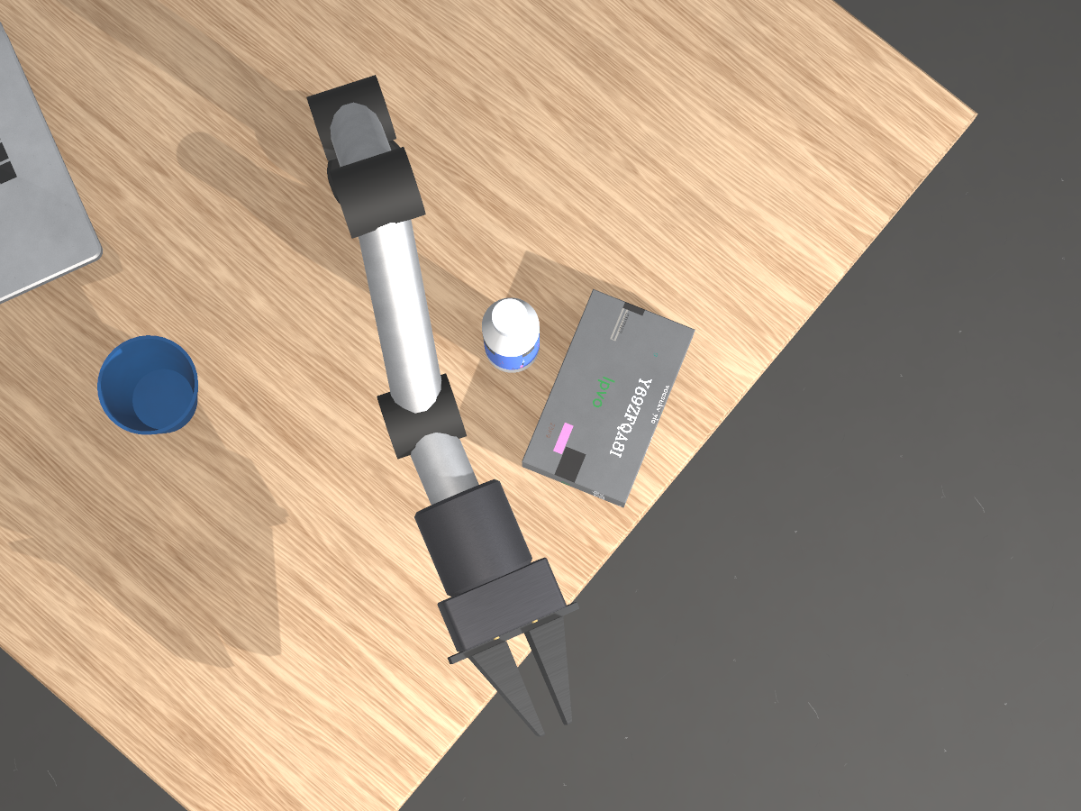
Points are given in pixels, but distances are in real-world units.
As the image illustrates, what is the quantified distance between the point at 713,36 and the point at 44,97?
0.61 m

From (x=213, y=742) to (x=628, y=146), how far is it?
2.107 ft

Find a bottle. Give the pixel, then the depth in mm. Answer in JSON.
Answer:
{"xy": [511, 334], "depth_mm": 1777}

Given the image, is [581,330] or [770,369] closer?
[581,330]

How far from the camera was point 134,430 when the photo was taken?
1813mm

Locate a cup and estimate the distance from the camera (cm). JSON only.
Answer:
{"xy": [149, 386], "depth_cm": 189.5}

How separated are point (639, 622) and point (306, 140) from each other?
0.85m

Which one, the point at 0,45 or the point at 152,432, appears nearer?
the point at 152,432

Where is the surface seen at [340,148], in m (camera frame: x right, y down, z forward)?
(-0.156, -0.201, 1.673)

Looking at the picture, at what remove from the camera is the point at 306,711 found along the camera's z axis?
1.85 metres

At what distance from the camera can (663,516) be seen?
100.80 inches

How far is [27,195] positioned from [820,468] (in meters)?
1.06

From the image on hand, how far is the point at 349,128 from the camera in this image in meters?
1.68

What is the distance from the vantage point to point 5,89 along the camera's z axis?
193.0 centimetres

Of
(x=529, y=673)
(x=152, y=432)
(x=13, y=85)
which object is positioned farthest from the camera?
(x=529, y=673)

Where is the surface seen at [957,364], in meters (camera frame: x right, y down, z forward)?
(0.503, -0.050, 2.589)

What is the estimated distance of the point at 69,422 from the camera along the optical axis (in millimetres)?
1894

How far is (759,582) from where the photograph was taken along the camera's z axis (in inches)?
100.29

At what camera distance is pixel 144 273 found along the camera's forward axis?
191.5cm
